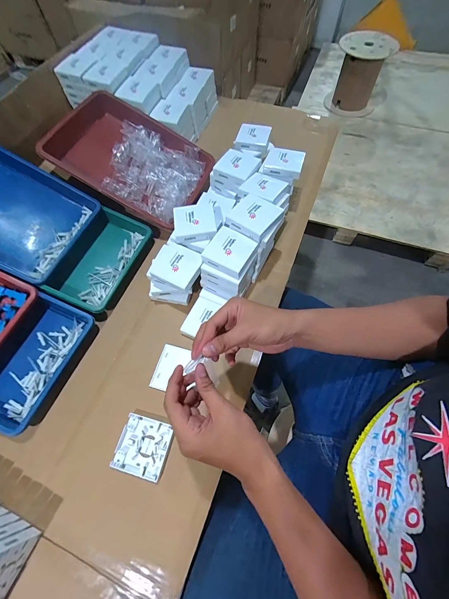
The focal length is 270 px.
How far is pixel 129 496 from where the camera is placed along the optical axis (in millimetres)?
455

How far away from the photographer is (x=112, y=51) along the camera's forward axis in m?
0.70

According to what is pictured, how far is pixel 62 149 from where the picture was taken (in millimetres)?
662

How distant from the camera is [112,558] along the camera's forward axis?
1.351ft

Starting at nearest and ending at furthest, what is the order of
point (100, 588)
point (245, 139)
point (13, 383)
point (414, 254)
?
point (100, 588), point (13, 383), point (245, 139), point (414, 254)

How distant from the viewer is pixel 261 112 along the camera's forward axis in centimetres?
79.9

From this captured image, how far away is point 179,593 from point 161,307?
45.8 cm

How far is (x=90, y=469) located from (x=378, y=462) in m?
0.46

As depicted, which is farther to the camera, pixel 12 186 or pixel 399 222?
pixel 399 222

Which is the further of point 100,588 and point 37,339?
point 37,339

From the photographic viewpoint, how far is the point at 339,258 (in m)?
1.51

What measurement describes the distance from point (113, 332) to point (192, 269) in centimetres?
21.8

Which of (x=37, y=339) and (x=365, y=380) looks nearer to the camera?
(x=365, y=380)

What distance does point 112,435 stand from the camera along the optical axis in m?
0.50

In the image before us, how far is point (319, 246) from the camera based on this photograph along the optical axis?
153.3 cm

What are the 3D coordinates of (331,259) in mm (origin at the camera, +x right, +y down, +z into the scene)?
(597, -225, 1500)

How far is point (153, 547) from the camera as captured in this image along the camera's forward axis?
1.367 ft

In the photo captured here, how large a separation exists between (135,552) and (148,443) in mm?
149

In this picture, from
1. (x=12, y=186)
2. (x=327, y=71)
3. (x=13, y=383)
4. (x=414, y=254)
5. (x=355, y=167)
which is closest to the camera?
(x=13, y=383)

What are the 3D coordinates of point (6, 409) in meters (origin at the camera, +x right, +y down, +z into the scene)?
(-0.398, 0.201, 0.489)

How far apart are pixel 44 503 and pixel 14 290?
1.272 feet

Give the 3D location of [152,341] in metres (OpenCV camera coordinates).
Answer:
(-0.154, 0.090, 0.575)

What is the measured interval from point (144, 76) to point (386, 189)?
57.46 inches
